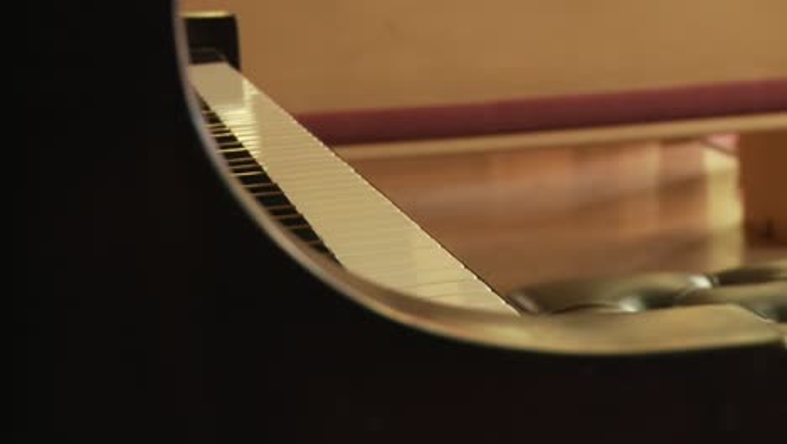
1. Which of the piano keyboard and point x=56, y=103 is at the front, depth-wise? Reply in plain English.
The closer one is point x=56, y=103.
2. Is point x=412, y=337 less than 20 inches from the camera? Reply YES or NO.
NO.
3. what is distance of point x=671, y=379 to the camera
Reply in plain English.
Its depth is about 34.5 inches.
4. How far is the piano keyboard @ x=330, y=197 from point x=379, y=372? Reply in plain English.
They're about 16.8 inches apart.
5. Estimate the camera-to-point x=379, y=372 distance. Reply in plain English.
Its depth is about 34.0 inches.
